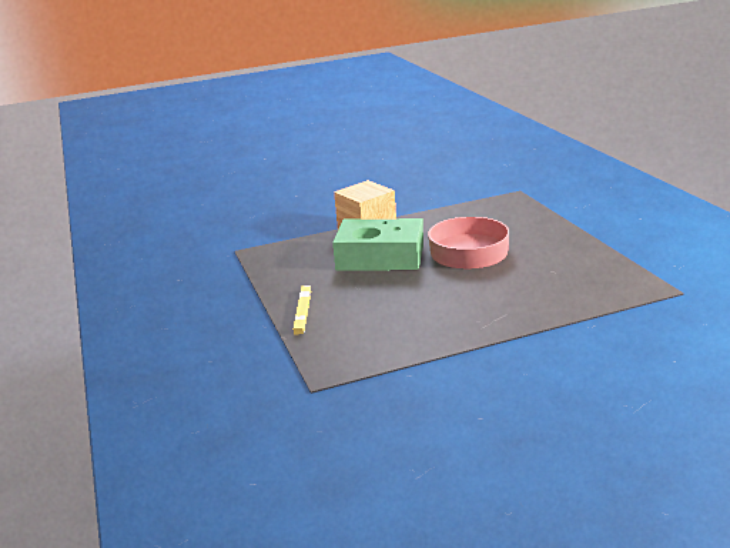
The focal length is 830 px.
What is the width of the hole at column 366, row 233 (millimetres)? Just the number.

32

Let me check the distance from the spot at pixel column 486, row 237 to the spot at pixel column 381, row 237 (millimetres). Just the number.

133

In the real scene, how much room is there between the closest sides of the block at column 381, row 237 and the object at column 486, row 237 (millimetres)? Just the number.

8

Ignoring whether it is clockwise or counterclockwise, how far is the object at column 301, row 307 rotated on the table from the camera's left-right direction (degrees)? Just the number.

89

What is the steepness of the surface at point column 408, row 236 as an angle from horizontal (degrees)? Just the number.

2

